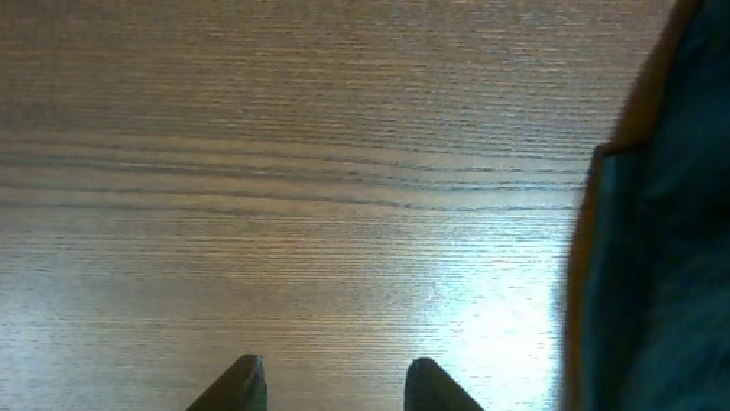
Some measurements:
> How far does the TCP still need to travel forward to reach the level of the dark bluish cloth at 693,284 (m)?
0.100 metres.
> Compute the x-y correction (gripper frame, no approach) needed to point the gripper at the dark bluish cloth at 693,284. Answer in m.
Right by 0.156 metres; down by 0.043 metres.
